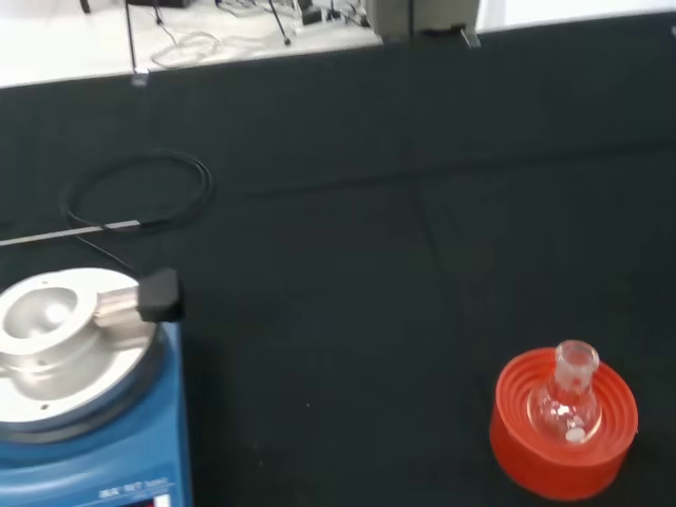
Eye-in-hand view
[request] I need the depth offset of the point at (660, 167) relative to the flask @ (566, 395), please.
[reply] 0.283 m
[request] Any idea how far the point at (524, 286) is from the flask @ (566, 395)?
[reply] 0.180 m
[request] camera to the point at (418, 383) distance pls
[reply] 0.526 m
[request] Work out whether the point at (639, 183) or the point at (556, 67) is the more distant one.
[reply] The point at (556, 67)
